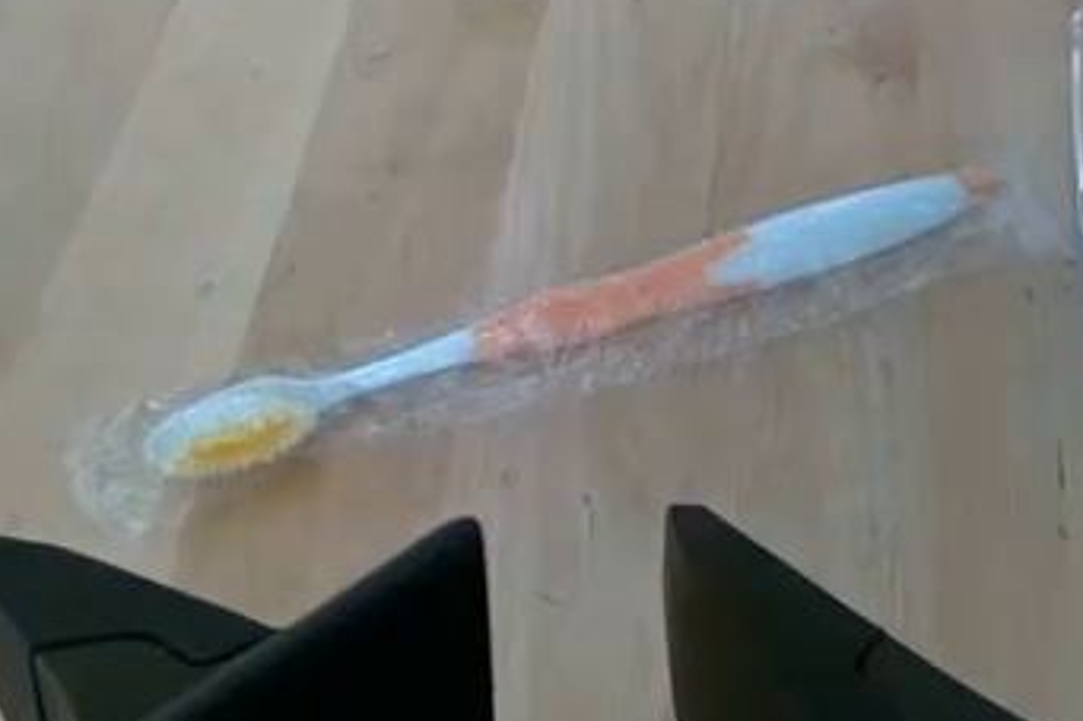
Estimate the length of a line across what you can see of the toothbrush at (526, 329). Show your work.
Physical size ≈ 19.4 cm
Edge pixels: (146, 459), (982, 174)
Size in pixels = sqrt((982 - 146)^2 + (459 - 174)^2) = 883 px
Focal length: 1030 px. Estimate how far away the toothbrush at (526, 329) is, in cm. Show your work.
Depth = focal length * physical size / size in pixels = 1030 * 19.4 / 883 = 22.6 cm
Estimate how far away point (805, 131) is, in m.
0.245
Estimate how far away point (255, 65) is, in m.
0.259
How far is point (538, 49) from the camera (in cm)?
26.0
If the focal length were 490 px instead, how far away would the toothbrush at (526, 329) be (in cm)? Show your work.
Depth = focal length * physical size / size in pixels = 490 * 19.4 / 883 = 10.8 cm
